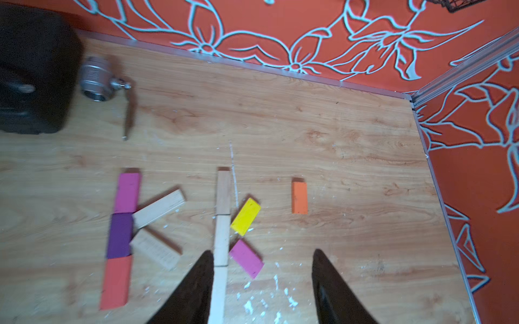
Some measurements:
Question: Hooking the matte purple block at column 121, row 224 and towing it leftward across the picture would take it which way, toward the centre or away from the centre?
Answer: Away from the centre

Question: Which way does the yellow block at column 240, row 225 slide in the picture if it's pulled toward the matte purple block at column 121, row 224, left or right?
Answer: Left

